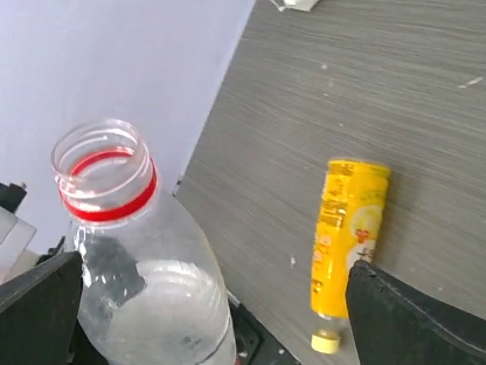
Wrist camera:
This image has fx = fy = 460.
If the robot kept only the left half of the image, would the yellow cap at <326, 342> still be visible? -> No.
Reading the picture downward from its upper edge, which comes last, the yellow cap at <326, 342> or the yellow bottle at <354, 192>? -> The yellow cap.
